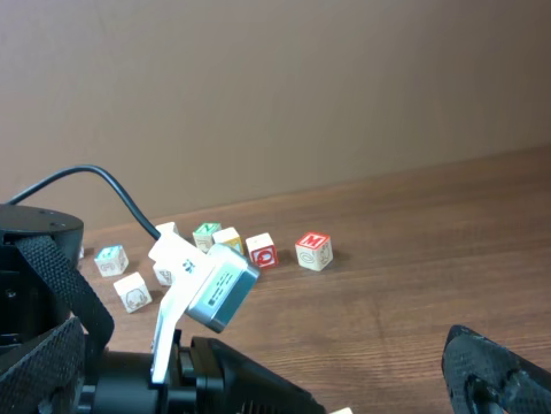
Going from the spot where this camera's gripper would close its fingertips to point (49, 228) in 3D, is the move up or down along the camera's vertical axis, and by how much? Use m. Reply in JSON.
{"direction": "up", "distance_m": 0.025}

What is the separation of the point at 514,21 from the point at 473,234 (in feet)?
1.074

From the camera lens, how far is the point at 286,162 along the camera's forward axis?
0.619m

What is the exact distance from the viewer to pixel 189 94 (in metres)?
0.569

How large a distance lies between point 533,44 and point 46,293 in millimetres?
669

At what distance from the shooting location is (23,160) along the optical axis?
61.2 centimetres

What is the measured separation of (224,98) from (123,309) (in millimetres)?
336

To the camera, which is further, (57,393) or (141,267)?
(141,267)

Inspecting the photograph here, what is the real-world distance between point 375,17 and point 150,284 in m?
0.477

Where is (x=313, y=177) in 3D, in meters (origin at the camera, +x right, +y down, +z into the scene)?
(0.064, -0.049, 0.631)

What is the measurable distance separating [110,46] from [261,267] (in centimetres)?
39.2

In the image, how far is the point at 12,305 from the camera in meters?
0.158

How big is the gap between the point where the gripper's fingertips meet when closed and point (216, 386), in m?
0.103

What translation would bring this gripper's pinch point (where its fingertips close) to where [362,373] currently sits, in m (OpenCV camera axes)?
(0.073, 0.098, 0.205)

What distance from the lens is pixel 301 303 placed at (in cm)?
38.8

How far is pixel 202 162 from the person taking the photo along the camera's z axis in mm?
617

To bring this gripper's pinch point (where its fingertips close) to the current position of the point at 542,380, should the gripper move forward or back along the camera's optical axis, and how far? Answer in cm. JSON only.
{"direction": "back", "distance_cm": 2.8}

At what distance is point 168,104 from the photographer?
57.5cm

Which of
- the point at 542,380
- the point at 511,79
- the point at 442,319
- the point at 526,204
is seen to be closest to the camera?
the point at 542,380

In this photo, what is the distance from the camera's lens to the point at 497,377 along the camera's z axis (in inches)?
2.95

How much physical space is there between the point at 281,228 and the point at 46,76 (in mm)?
427

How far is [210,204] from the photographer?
650mm

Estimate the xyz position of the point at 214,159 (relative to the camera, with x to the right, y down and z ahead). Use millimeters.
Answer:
(-102, -79, 615)

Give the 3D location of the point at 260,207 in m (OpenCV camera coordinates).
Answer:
(-0.026, 0.001, 0.609)

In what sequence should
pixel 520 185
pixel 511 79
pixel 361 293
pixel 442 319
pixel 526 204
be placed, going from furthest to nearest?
pixel 511 79, pixel 520 185, pixel 526 204, pixel 361 293, pixel 442 319

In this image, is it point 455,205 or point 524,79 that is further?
point 524,79

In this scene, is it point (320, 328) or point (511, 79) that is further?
point (511, 79)
